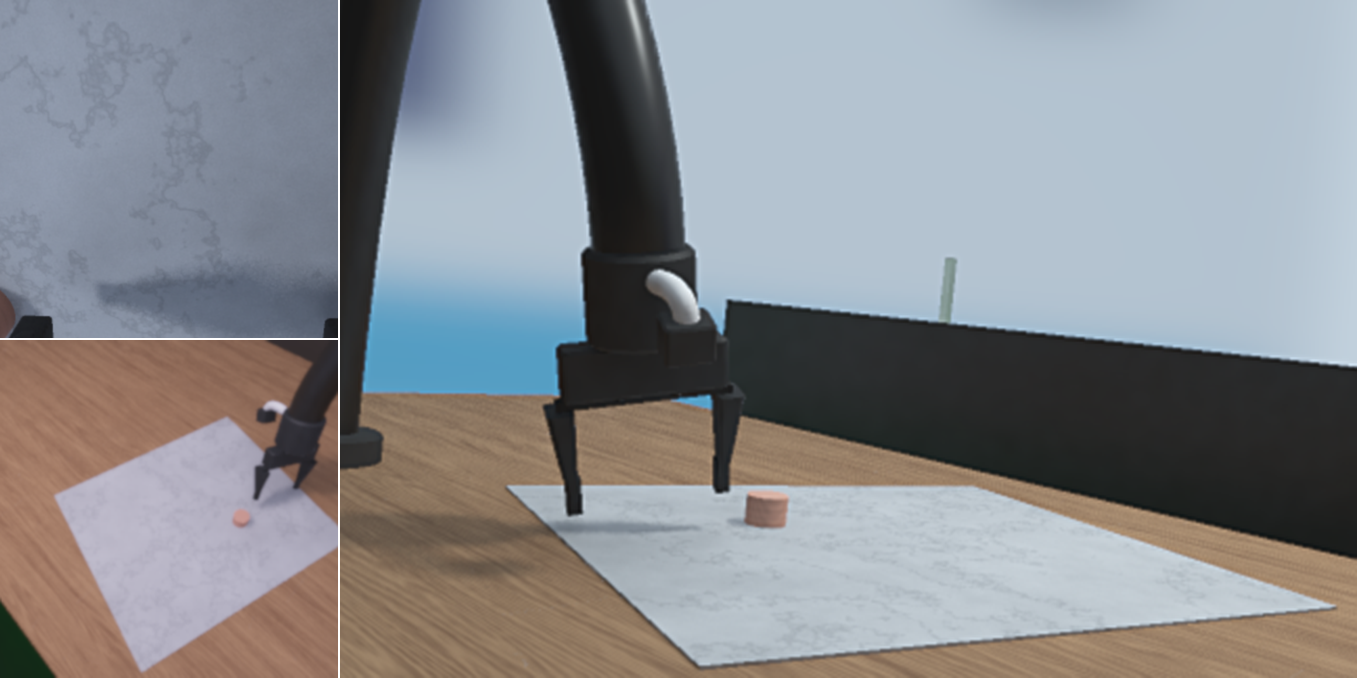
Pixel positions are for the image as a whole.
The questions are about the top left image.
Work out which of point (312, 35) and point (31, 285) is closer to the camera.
point (312, 35)
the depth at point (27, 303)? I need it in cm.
about 15.2 centimetres
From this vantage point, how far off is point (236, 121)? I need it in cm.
about 11.6 centimetres
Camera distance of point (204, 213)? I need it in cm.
about 12.7 centimetres
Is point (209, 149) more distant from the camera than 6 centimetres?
yep
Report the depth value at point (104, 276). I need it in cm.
about 14.2 centimetres
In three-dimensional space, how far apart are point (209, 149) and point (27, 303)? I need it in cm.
about 9.4 centimetres
